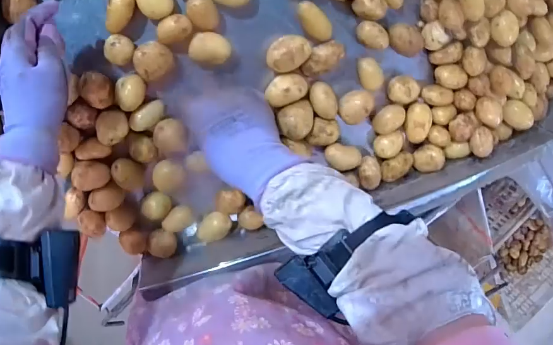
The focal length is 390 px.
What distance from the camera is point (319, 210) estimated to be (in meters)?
0.34

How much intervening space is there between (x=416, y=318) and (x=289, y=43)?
12.45 inches

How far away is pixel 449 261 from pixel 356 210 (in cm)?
9.8

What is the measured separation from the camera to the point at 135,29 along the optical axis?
410 mm

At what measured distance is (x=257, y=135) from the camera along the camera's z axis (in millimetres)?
378

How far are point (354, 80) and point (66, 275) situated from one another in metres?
0.41

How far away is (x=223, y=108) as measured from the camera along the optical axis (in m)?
0.39

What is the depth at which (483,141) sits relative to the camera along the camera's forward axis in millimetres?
499

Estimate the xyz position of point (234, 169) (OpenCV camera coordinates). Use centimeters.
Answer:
(-4.0, -0.3, 37.7)

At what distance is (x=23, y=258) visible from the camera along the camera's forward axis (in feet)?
0.88

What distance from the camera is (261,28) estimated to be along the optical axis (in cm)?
44.6

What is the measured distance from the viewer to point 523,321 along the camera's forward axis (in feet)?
3.69

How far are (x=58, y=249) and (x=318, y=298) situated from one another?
0.779 feet

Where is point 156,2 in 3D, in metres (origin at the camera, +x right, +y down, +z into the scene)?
(-0.129, -0.189, 0.384)

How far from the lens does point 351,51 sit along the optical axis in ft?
1.57

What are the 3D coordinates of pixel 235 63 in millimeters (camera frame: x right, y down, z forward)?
(-48, -132, 455)

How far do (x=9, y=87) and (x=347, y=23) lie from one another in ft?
1.30
